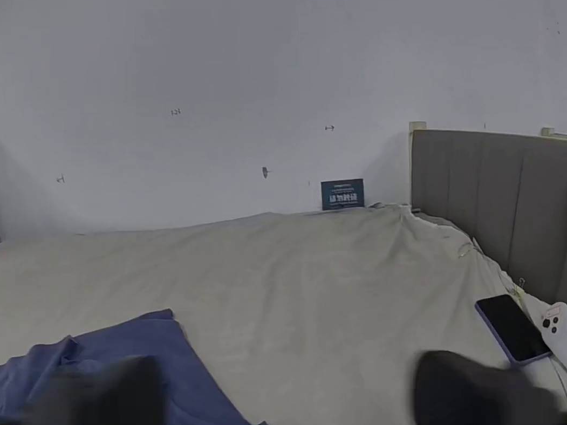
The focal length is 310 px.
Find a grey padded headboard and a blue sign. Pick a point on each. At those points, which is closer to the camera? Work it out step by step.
Grey padded headboard: at (505, 180), depth ~ 55.6 cm
Blue sign: at (340, 194), depth ~ 124.6 cm
Comparison: 55.6 < 124.6
Closer to the camera: grey padded headboard
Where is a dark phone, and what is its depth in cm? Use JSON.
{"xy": [519, 338], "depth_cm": 37.6}
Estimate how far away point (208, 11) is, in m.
1.018
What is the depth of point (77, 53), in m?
1.022
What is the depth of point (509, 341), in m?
0.379
